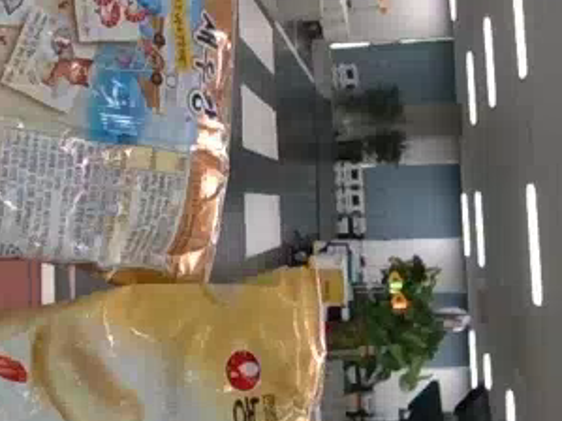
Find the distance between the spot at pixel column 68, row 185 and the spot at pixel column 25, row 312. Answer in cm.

6.0 centimeters

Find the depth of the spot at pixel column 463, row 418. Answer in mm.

5876 millimeters

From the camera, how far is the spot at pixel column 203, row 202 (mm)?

371 millimeters

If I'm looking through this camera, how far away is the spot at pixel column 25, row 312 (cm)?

32.9 centimeters

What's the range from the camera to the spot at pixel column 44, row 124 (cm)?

33.1 centimeters

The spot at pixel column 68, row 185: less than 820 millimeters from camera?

yes

